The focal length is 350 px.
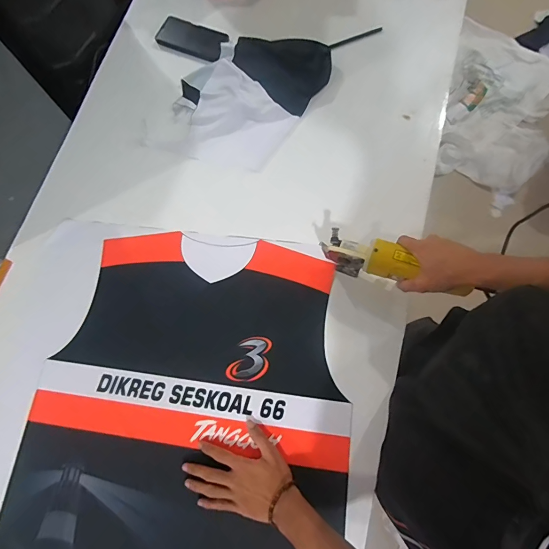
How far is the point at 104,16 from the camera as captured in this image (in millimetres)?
840

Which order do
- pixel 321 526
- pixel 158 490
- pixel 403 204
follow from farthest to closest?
pixel 403 204 > pixel 158 490 > pixel 321 526

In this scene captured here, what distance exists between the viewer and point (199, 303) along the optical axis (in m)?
0.670

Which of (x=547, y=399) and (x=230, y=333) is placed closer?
(x=547, y=399)

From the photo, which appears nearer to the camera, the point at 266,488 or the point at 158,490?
the point at 266,488

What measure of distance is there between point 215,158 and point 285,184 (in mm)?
160

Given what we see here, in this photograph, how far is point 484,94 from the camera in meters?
1.577

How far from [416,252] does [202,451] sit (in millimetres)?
469

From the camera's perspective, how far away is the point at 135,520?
0.576 m

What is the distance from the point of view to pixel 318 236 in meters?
0.690

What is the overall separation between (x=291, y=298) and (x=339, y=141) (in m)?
0.354

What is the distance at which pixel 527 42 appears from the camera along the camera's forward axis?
1711 mm

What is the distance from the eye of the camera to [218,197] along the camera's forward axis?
2.400 ft

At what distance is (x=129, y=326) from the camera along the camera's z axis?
0.661 meters

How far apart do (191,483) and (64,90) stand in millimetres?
875

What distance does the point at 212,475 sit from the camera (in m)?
0.555

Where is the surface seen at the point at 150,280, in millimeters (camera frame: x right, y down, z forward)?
(-240, 11, 684)

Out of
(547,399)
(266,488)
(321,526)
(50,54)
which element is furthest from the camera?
(50,54)

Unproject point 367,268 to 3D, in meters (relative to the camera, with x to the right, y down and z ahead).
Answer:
(0.156, -0.010, 0.590)

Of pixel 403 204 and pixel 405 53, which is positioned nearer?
pixel 403 204

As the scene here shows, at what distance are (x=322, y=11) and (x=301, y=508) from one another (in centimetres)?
103.6

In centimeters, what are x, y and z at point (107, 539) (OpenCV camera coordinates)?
(-26.6, 42.4, 56.6)

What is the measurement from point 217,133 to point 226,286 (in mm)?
340
